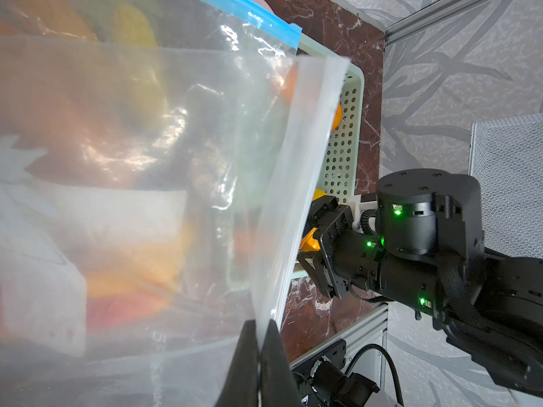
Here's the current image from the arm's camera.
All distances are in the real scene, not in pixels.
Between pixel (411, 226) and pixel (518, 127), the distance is 43.8 centimetres.
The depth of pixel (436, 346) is 63.4 centimetres.
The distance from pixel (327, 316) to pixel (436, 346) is 33.5 centimetres.
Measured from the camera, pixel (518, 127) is 43.5 centimetres away.
